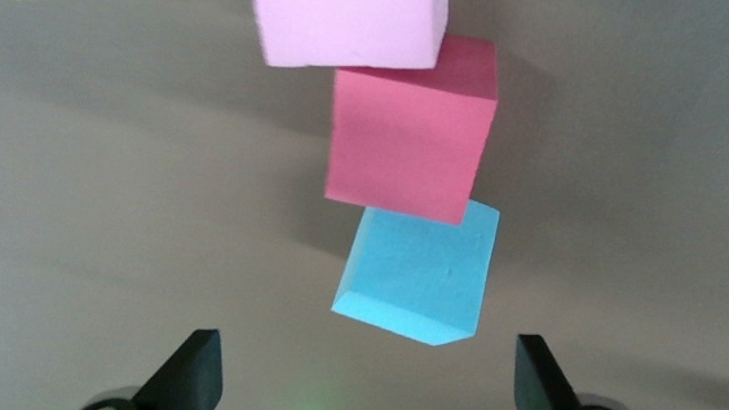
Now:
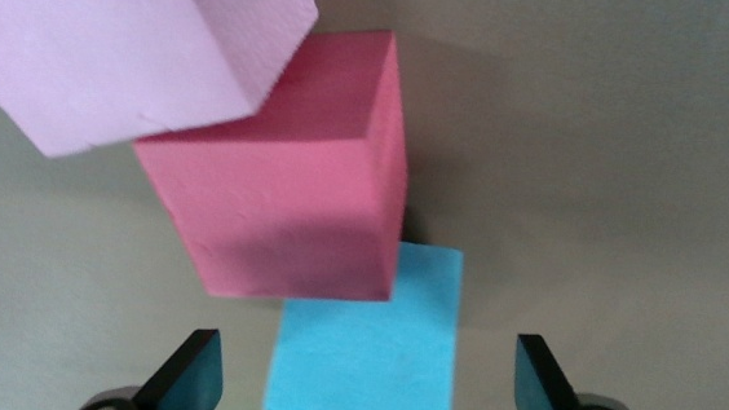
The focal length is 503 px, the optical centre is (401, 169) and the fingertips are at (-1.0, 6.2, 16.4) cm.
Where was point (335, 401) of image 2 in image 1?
[398, 295]
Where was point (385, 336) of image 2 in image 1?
[440, 257]
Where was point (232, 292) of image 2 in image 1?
[344, 197]
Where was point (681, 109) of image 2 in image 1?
[667, 143]
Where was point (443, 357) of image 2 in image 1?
[480, 279]
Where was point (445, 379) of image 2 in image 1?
[479, 294]
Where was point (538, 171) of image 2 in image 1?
[561, 167]
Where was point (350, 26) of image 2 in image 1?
[469, 34]
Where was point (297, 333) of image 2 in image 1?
[375, 242]
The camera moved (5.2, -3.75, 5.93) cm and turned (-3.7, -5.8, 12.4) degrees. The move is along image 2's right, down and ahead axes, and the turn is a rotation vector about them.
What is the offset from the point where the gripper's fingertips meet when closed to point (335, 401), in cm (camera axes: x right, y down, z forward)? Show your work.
Match in image 1: (398, 295)
Lens distortion: small
Corrected for the turn = (398, 295) rotated by (3.7, 5.8, -12.4) degrees = (472, 254)
Shift in y = 254 − 401 = -147 px
Pixels from centre = 254 − 169 = 85 px
Depth = (focal length × move down − pixels from centre × move ahead) / shift = (503 × (-3.75) − 85 × 5.93) / (-147) = (-1886.25 − 504.05) / (-147) = -2390.3 / (-147) = 16.3 cm
Right of the camera = (x − centre x) × depth / focal length = (335 − 401) × 16.3 / 503 = -2.1 cm
Down from the camera = (y − centre y) × depth / focal length = (401 − 169) × 16.3 / 503 = 7.5 cm
Offset = (right, down, depth) − fingertips = (-2.1, 7.5, 16.3) − (-1.0, 6.2, 16.4) = (-1.1, 1.3, -0.1) cm
Is that point where the fingertips would close? maybe
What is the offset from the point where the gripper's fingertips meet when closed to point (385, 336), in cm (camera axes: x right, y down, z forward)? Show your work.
Match in image 1: (440, 257)
Lens distortion: small
Corrected for the turn = (440, 257) rotated by (3.7, 5.8, -12.4) degrees = (506, 209)
Shift in y = 209 − 336 = -127 px
Pixels from centre = 209 − 169 = 40 px
Depth = (focal length × move down − pixels from centre × move ahead) / shift = (503 × (-3.75) − 40 × 5.93) / (-127) = (-1886.25 − 237.2) / (-127) = -2123.45 / (-127) = 16.7 cm
Right of the camera = (x − centre x) × depth / focal length = (385 − 401) × 16.7 / 503 = -0.5 cm
Down from the camera = (y − centre y) × depth / focal length = (336 − 169) × 16.7 / 503 = 5.5 cm
Offset = (right, down, depth) − fingertips = (-0.5, 5.5, 16.7) − (-1.0, 6.2, 16.4) = (0.5, -0.7, 0.3) cm
Is that point where the fingertips would close? yes
